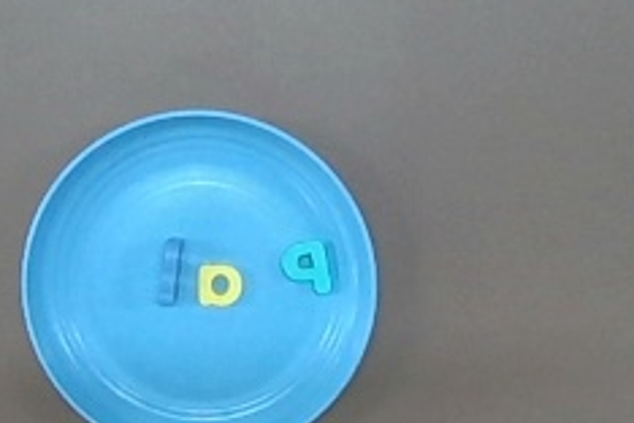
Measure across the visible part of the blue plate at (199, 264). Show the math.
Physical span ~ 19.8 cm
Opposite edges: (23, 286), (375, 286)
Apparent span = 375 - 23 = 352 px
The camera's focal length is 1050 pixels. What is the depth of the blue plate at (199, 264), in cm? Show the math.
Depth = focal length * physical span / apparent span = 1050 * 19.8 / 352 = 59.1 cm
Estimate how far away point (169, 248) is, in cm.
60.2
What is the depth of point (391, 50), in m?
0.587
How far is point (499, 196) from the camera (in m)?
0.602
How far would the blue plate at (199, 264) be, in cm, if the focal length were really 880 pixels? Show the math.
Depth = focal length * physical span / apparent span = 880 * 19.8 / 352 = 49.5 cm
